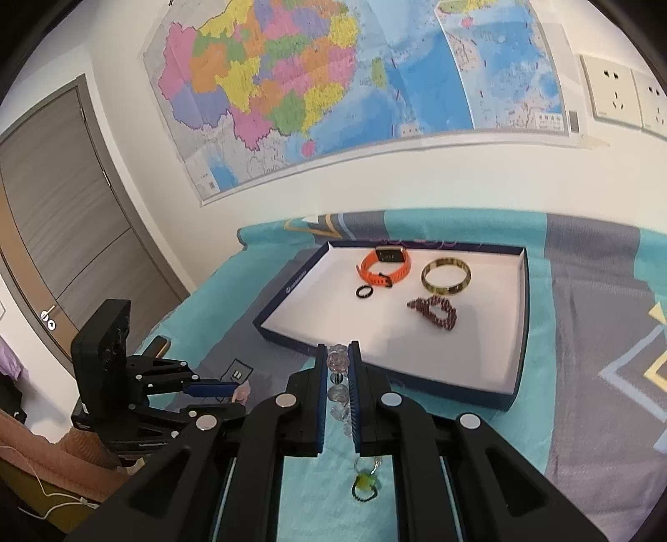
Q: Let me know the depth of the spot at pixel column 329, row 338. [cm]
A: 28.7 cm or so.
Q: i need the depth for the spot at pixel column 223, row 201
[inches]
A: About 25.7 in from the camera.
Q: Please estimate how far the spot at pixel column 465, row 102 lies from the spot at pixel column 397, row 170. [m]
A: It's about 0.152 m.
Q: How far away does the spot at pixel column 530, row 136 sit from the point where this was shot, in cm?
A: 20.5 cm, roughly.
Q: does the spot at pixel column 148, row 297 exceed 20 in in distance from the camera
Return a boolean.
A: True
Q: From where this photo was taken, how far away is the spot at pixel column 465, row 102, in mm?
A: I'd say 227 mm.
